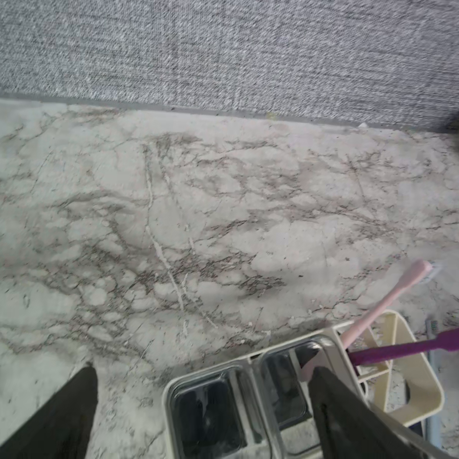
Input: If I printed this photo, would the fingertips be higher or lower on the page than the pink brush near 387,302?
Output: lower
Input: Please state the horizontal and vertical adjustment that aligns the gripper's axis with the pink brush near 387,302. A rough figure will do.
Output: 15 cm to the right, 5 cm down
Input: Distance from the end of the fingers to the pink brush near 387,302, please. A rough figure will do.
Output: 18 cm
